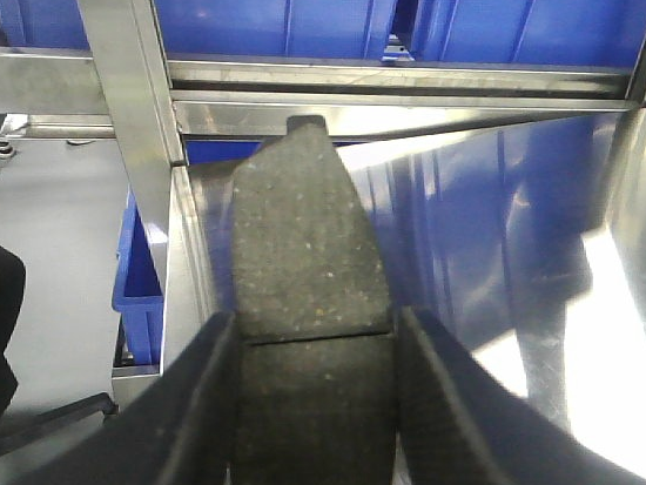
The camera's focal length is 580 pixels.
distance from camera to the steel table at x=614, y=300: 47.5 cm.
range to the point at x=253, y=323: 11.7 cm.
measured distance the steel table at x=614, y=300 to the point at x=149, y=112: 46.5 cm.
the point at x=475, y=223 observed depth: 55.1 cm.
